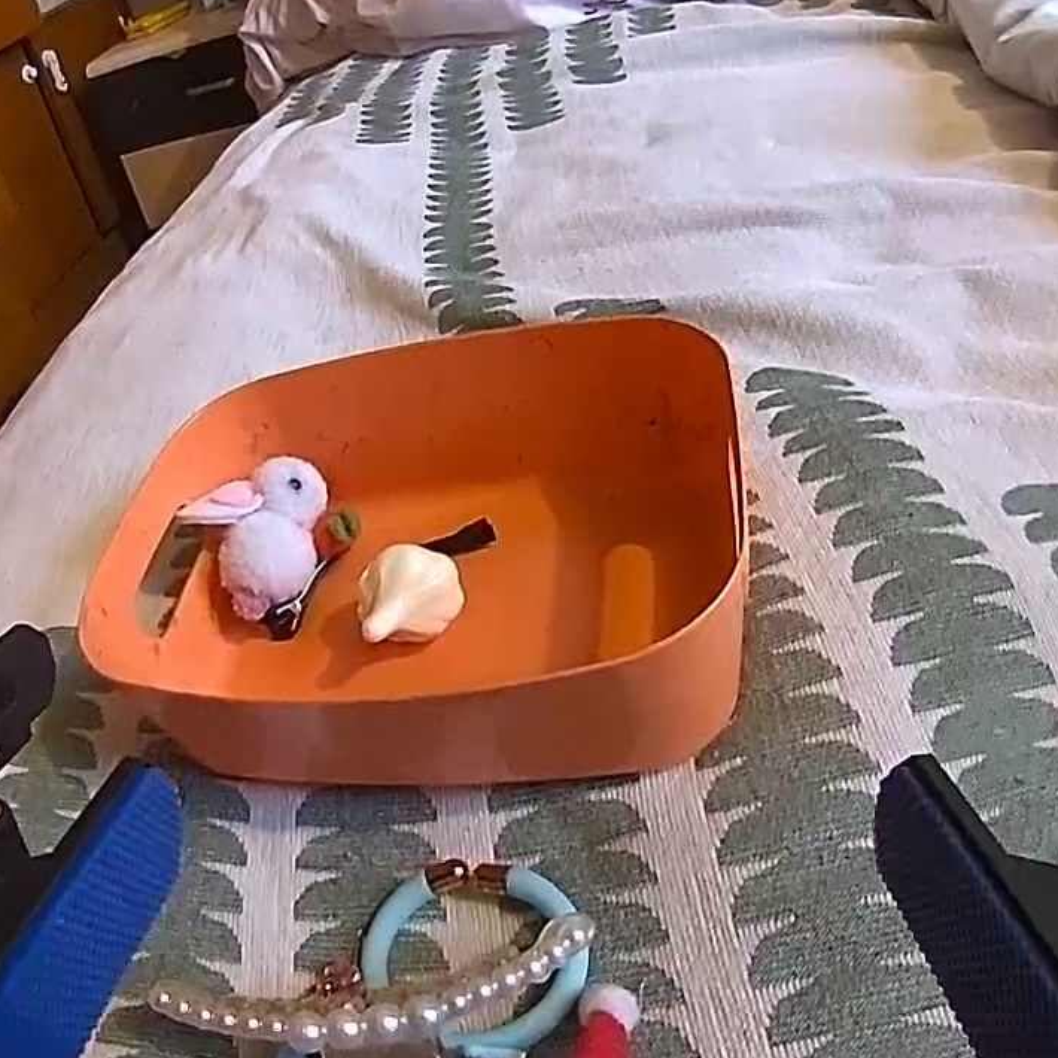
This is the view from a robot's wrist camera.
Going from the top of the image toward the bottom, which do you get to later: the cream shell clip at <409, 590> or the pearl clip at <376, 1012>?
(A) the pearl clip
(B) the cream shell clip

(A)

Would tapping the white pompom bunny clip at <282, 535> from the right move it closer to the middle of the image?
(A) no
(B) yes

(A)

